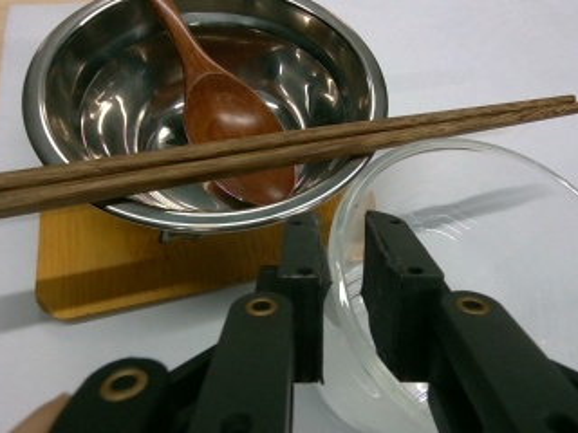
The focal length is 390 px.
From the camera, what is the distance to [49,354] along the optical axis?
0.147 m

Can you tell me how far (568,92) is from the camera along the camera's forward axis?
0.802ft

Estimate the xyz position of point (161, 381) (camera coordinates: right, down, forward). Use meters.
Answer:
(-0.018, 0.024, 0.057)

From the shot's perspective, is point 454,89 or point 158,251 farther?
point 454,89

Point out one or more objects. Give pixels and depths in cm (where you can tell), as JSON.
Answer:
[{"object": "wooden coaster", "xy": [111, 262], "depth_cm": 16.2}, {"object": "brown spoon", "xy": [221, 109], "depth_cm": 17.6}, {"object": "glass", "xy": [508, 271]}]

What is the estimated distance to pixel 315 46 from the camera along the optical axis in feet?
0.607

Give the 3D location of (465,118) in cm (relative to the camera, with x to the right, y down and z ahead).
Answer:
(6.7, -3.7, 14.4)

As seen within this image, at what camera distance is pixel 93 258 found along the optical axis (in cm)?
16.3

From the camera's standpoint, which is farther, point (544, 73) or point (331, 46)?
point (544, 73)

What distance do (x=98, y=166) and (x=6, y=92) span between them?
5.29 inches

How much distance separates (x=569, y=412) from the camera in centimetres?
4.5

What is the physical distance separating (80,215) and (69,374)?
0.065 meters

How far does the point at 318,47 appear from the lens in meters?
0.185

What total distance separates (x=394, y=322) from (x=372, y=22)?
0.244 metres

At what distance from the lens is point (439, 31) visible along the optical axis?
265 millimetres

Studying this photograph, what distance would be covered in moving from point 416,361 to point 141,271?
120mm

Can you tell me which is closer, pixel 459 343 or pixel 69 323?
pixel 459 343

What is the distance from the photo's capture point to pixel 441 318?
69mm
